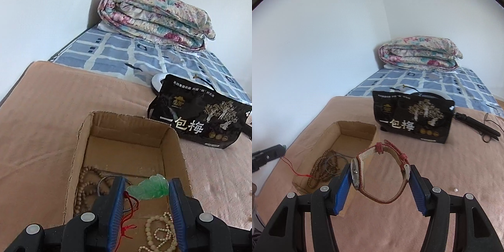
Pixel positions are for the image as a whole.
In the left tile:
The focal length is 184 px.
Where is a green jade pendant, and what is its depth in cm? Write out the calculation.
Location: (148, 187)
Endpoints: (145, 179), (151, 199)
Apparent size = sqrt((151 - 145)^2 + (199 - 179)^2) = 21 px
True size ≈ 1.4 cm
Depth = focal length * true size / apparent size = 184 * 1.4 / 21 = 12.3 cm
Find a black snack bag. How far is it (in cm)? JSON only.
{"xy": [201, 117], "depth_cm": 41.0}
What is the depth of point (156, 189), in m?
0.119
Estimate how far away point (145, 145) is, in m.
0.383
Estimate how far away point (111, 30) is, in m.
0.952
